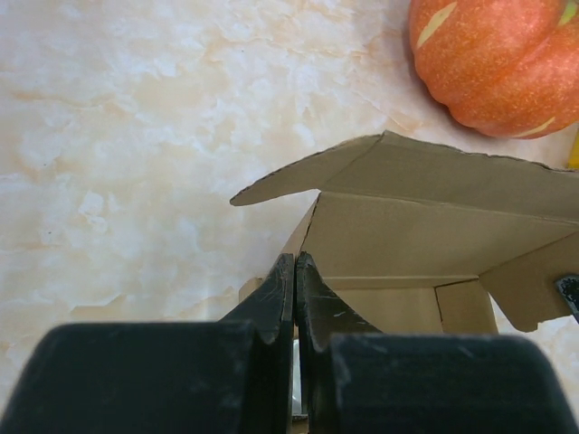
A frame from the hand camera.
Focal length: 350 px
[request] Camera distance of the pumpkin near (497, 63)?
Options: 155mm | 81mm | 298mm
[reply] 298mm
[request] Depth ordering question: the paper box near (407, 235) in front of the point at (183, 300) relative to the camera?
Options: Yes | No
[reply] Yes
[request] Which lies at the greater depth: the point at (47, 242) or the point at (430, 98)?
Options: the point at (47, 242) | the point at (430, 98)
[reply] the point at (430, 98)
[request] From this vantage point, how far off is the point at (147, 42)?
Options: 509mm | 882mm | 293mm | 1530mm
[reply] 293mm
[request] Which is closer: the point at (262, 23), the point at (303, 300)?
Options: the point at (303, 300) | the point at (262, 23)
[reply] the point at (303, 300)
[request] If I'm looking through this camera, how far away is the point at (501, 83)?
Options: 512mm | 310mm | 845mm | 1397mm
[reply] 310mm
